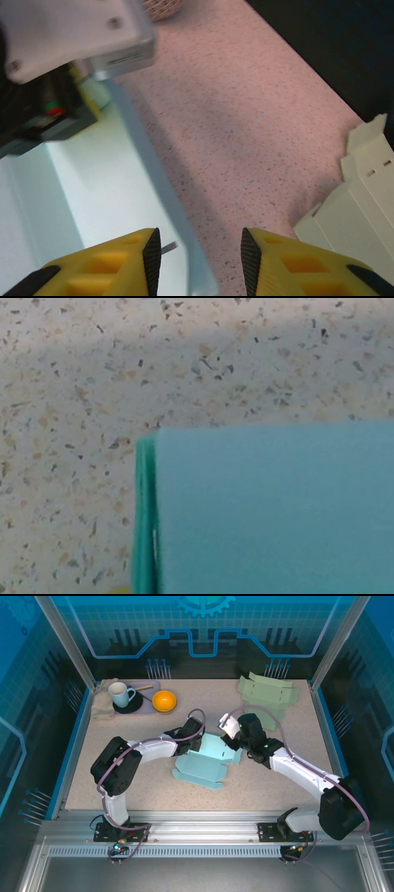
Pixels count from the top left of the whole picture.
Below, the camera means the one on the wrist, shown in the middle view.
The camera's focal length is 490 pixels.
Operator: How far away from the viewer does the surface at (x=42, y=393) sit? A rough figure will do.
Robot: 0.15 meters
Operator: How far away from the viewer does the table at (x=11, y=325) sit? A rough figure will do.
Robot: 0.15 meters
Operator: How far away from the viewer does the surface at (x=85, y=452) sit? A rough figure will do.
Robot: 0.14 meters
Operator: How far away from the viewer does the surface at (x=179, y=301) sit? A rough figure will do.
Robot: 0.15 meters
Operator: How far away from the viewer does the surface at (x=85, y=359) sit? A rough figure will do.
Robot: 0.15 meters
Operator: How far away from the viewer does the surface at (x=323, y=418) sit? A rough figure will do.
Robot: 0.15 meters
